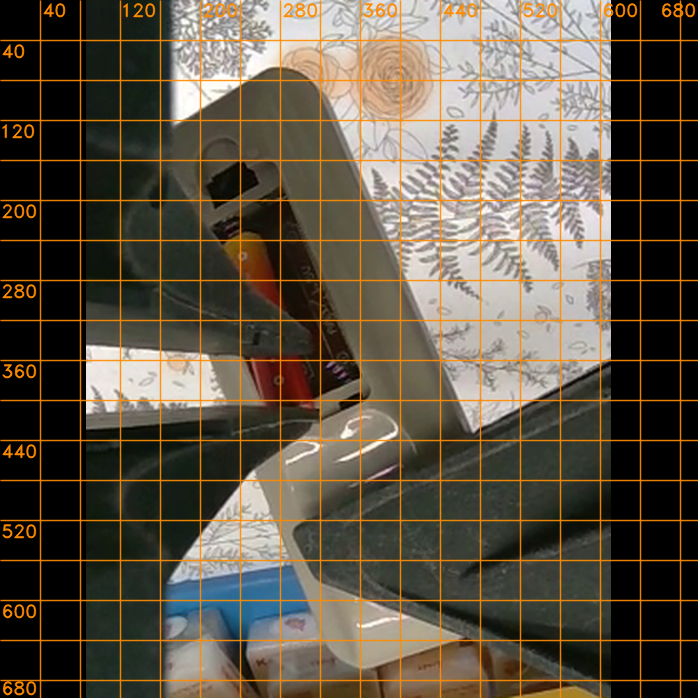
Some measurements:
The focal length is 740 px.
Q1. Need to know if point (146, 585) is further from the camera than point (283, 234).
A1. no

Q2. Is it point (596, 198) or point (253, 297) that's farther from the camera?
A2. point (596, 198)

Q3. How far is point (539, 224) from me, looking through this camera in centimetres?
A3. 40.1

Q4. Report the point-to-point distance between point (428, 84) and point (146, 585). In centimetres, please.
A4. 36.3

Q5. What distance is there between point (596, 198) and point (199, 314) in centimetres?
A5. 35.2

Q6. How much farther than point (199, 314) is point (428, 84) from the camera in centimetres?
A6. 27.5

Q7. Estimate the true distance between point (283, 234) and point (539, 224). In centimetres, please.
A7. 26.7

